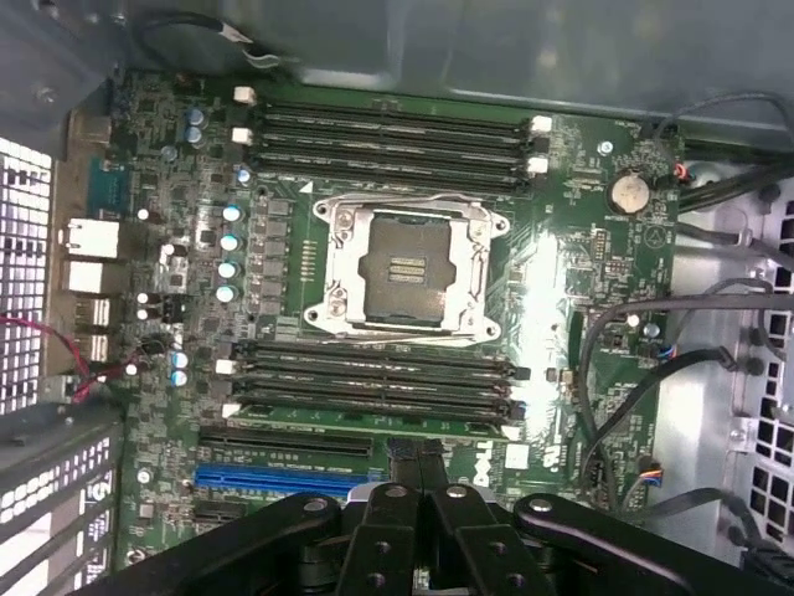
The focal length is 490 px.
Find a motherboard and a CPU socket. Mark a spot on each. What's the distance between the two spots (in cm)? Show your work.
Motherboard: at (365, 270), depth ≈ 25.4 cm
CPU socket: at (406, 266), depth ≈ 25.5 cm
Gap in the image plane ≈ 2.1 cm
Depth gap = 25.5 - 25.4 = 0.1 cm
Distance = √(gap in the image plane² + depth gap²) = √(2.1² + 0.1²) = 2.1 cm
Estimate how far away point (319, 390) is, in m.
0.255
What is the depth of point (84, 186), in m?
0.235
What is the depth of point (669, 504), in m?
0.264
